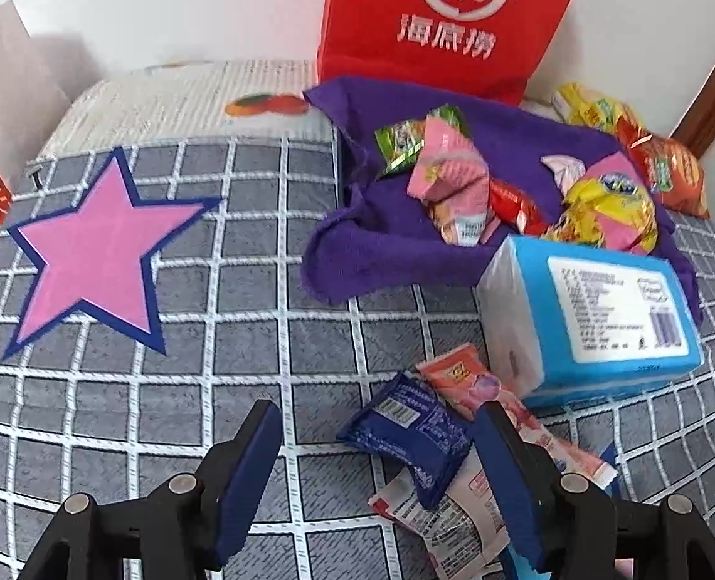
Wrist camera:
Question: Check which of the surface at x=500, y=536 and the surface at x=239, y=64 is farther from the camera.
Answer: Probably the surface at x=239, y=64.

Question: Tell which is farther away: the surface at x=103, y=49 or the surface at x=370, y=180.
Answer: The surface at x=103, y=49 is deeper.

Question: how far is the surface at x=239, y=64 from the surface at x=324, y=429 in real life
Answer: That's roughly 41.2 cm.

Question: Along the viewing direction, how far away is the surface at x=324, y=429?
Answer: Somewhere near 18.6 cm.

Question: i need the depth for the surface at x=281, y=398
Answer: Maybe 19.2 cm.

